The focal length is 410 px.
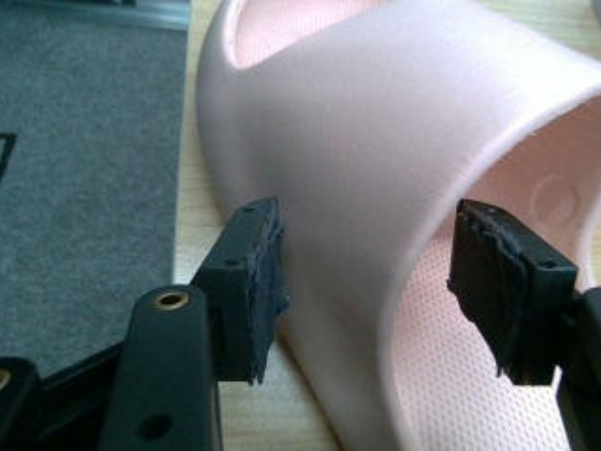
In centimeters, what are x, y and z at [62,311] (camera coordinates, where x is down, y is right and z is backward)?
(14.9, -41.2, -73.4)

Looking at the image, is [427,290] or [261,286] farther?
[427,290]

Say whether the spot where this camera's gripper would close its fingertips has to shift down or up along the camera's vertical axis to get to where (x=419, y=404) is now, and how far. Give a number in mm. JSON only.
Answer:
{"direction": "down", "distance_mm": 56}

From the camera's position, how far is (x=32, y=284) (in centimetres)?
74.6

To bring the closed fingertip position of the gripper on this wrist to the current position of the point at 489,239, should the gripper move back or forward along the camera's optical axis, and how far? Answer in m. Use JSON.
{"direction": "back", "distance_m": 0.025}

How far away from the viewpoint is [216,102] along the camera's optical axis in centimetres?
13.9

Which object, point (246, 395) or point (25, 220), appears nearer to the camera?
point (246, 395)

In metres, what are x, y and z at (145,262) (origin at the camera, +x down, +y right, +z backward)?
(0.069, -0.292, -0.792)

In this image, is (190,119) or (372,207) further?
(190,119)

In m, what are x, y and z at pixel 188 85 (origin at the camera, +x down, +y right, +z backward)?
(-0.057, -0.045, -0.169)

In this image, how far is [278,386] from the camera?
4.91 inches

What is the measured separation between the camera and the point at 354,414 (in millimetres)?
102

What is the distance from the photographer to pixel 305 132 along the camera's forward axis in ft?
0.37

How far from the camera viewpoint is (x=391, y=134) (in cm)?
10.1

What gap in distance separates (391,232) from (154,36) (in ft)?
3.70

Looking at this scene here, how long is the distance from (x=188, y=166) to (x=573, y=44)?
0.23 m

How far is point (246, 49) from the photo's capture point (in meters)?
0.16

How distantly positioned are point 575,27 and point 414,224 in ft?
0.80

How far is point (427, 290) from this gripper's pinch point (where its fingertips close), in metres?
0.05

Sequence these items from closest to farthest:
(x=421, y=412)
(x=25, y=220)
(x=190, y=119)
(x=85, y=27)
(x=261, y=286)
(x=261, y=286)
(x=421, y=412)
(x=190, y=119)
(x=25, y=220)
(x=85, y=27)

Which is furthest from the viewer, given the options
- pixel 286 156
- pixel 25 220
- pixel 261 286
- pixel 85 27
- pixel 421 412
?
pixel 85 27

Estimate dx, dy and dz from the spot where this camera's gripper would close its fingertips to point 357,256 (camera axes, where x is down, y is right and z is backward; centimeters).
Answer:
(0.5, -0.5, 2.3)

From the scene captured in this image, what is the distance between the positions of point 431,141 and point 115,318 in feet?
2.50

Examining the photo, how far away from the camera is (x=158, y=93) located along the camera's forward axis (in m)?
0.96

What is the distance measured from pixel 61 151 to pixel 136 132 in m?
0.15

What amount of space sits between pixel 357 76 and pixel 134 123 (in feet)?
2.99

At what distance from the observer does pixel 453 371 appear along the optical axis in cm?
13.1
